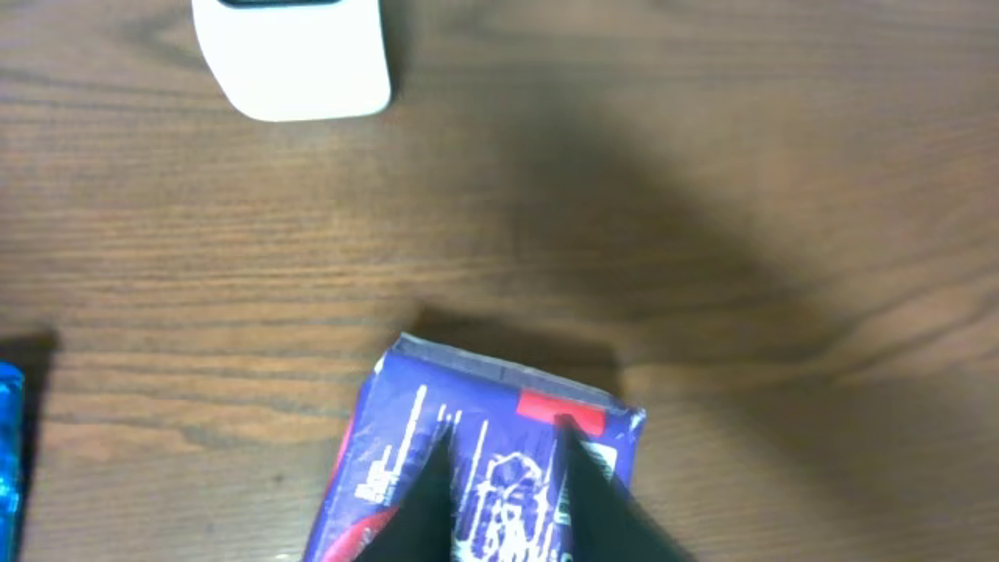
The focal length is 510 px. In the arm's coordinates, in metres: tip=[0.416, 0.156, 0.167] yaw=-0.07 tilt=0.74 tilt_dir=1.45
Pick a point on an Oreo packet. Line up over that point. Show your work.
Oreo packet: pixel (434, 389)
Going straight down, the gripper lands at: (481, 451)
Offset right in the image ≈ -0.020 m
Offset up in the image ≈ 0.024 m
Image right, in the arm's axes = (cos(yaw), sin(yaw)) = (cos(-0.07), sin(-0.07)) = (0.998, -0.070)
Image up, in the arm's axes = (-sin(yaw), cos(yaw)) = (0.070, 0.998)
Move = offset right × image right + offset up × image up = -0.020 × (0.998, -0.070) + 0.024 × (0.070, 0.998) = (-0.018, 0.025) m
Goal = tip + move = (0.416, 0.156) + (-0.018, 0.025) = (0.398, 0.181) m
Distance to move = √((-0.018)² + 0.025²) = 0.031 m
Already lined up (within 0.02 m)? 0.031 ≥ 0.02, so no
